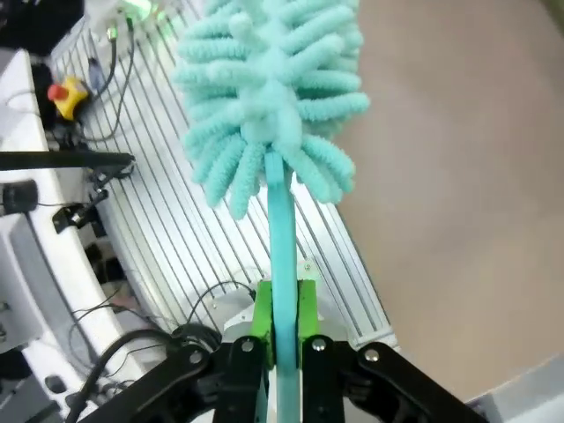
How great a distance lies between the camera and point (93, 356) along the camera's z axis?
1.945 feet

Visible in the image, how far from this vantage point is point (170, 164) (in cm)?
60.1

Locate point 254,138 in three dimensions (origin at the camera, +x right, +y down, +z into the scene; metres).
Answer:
(-0.009, -0.026, 0.104)

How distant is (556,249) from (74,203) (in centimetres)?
86.7

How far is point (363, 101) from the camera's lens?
0.345 ft

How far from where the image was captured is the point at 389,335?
53.3 centimetres

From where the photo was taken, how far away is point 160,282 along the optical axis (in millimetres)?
641

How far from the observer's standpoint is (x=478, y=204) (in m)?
0.347

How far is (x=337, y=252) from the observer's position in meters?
0.536

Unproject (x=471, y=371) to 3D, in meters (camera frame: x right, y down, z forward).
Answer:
(0.278, 0.228, 0.373)

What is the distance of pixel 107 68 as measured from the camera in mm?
606

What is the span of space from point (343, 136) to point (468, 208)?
0.600ft

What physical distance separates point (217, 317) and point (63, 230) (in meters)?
0.379

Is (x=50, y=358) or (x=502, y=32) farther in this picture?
(x=50, y=358)

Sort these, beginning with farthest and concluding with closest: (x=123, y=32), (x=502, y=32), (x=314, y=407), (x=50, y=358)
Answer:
1. (x=50, y=358)
2. (x=123, y=32)
3. (x=502, y=32)
4. (x=314, y=407)

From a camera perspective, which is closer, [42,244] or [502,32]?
[502,32]

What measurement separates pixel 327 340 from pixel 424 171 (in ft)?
1.047

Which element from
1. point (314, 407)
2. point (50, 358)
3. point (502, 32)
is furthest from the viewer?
point (50, 358)

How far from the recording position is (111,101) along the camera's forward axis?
61.9 centimetres

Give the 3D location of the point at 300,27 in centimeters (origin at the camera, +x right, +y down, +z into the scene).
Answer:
(0.6, -6.6, 9.7)

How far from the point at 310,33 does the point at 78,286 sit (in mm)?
696

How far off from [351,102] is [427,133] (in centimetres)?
29.9
